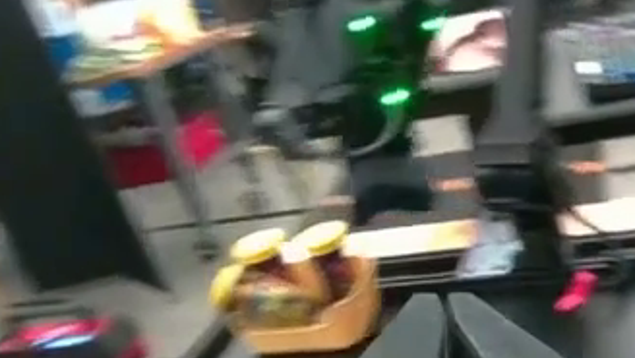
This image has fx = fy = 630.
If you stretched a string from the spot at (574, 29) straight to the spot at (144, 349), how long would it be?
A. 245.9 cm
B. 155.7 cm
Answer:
B
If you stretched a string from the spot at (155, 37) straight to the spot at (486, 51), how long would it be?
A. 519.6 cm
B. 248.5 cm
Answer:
B
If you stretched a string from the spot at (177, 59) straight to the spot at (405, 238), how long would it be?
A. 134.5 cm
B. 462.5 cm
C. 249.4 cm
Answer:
C
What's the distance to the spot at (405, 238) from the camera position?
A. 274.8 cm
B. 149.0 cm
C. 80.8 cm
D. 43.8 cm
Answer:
C
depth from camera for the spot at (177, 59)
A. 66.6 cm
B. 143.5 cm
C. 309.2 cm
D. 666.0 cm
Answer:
C
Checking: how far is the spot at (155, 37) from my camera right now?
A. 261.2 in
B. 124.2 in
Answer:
B
